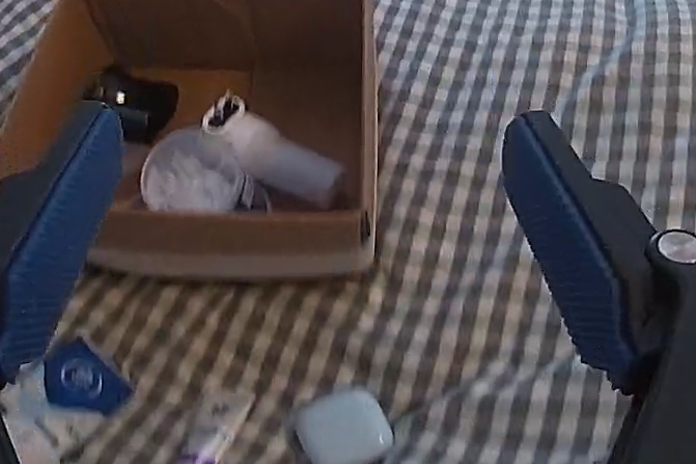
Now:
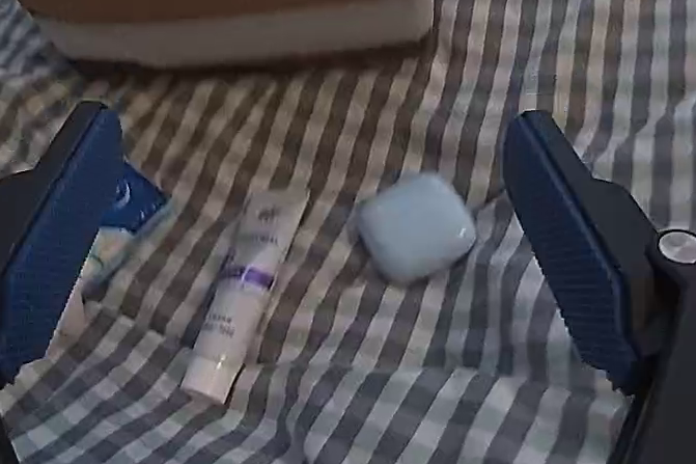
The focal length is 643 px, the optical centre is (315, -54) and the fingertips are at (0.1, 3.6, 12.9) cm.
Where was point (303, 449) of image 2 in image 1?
out of view
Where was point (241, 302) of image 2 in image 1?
out of view
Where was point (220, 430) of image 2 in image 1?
out of view
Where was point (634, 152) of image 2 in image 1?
[533, 390]
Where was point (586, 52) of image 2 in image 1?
[508, 292]
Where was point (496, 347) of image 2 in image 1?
out of view
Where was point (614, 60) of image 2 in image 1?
[532, 301]
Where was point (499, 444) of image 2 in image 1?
out of view
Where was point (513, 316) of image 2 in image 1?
out of view
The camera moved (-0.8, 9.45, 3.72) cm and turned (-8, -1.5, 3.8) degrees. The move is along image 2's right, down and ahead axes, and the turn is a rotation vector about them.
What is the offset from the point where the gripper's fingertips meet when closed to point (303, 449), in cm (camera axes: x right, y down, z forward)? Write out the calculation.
Same point in image 1: out of view, so can't triangulate
Depth by eye ≈ 17.7 cm
Right of the camera ≈ -0.4 cm
Down from the camera ≈ 18.0 cm
From the fingertips = (right, down, depth) − fingertips = (-0.4, 18.0, 17.7) − (0.1, 3.6, 12.9) = (-0.5, 14.4, 4.8) cm
Between the fingers? no
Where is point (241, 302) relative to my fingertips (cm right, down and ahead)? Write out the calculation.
Same point in image 1: out of view, so can't triangulate
Depth by eye ≈ 24.9 cm
Right of the camera ≈ -3.2 cm
Down from the camera ≈ 15.6 cm
From the fingertips = (right, down, depth) − fingertips = (-3.2, 15.6, 24.9) − (0.1, 3.6, 12.9) = (-3.3, 12.0, 12.0) cm
Between the fingers? no
